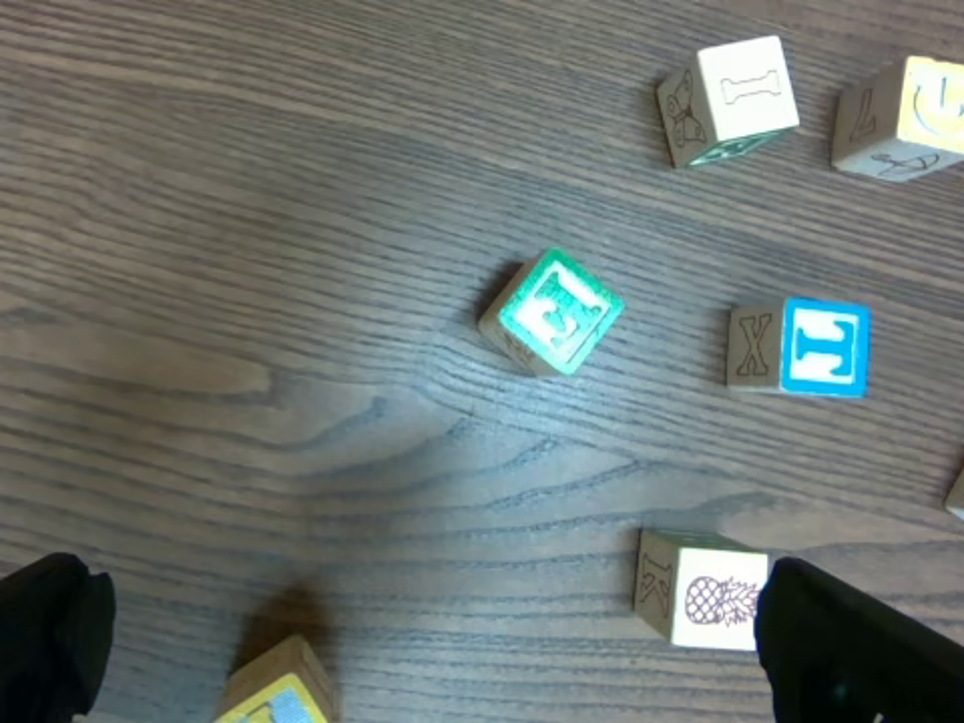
How much up-down offset separates the cream cube at x=912, y=113 from the TCP's approach line in the tool frame?
up: 5.2 cm
How far does the hand have to reach forward to get level with the cream cube at x=912, y=113?
16.0 cm
Can you tell me the distance from the gripper's fingers to the green-faced cube at x=545, y=322?
12.3 cm
Is the blue-faced cube at x=796, y=338 to the gripper's left or to its right?
right
Give the along-axis distance from the fingertip plane to the blue-faced cube at x=796, y=338.
12.1 cm
Left/right offset of the cream cube at x=912, y=113 with respect to the end effector?
right: 16.8 cm
